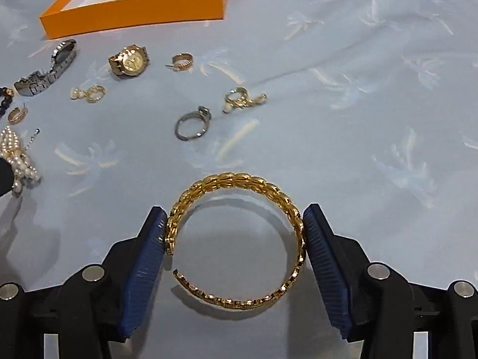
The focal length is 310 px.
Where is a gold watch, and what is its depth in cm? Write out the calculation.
Position in the image: (131, 61)
Endpoints: (112, 71), (147, 53)
Size in pixels = sqrt((147 - 112)^2 + (71 - 53)^2) = 39 px
True size: about 3.0 cm
Distance from the camera = focal length * true size / size in pixels = 310 * 3.0 / 39 = 23.8 cm
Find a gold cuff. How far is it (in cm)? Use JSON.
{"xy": [219, 181], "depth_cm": 13.8}
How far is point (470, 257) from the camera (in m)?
0.112
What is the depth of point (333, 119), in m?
0.180
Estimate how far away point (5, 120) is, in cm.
20.2
